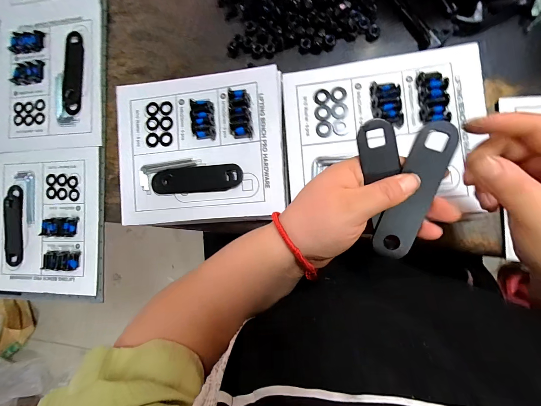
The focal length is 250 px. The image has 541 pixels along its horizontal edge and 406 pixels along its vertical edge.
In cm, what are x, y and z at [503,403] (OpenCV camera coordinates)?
(17.5, 15.1, 19.0)

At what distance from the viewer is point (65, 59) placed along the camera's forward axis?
400 mm

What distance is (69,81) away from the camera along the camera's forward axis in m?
0.40

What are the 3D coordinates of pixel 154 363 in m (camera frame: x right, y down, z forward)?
(-0.092, 0.128, 0.201)

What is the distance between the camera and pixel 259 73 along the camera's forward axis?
32.5cm

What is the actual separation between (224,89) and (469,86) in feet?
0.96

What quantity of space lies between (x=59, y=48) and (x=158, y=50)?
6.35 inches

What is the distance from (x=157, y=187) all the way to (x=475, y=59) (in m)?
0.41

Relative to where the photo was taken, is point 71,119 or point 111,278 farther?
point 111,278

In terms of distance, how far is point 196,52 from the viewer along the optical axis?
38.3 centimetres

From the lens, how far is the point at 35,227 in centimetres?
39.8

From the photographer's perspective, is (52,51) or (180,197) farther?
(52,51)

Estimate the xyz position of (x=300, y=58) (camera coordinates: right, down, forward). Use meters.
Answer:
(0.042, -0.202, 0.353)

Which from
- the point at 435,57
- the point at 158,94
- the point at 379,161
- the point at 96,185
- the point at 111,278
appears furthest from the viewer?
the point at 111,278

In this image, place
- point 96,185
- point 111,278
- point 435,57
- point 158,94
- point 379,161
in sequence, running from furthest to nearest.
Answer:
point 111,278
point 96,185
point 158,94
point 435,57
point 379,161

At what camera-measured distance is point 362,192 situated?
0.621 ft

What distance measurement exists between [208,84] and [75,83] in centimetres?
23.3

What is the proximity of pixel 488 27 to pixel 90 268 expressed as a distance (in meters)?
0.63

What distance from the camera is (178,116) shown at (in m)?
0.34

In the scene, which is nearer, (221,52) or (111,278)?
(221,52)

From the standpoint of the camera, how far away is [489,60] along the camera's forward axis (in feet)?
1.03

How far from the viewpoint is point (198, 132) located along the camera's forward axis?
329 mm

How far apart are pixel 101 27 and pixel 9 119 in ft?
0.70
